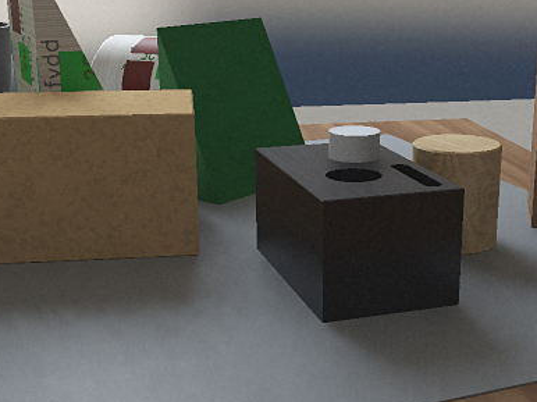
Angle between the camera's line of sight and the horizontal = 15 deg
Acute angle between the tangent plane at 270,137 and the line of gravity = 24 deg
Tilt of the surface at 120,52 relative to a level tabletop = 39 deg
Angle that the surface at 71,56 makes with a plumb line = 0 deg
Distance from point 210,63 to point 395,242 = 225 mm
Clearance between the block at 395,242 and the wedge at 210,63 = 80 mm
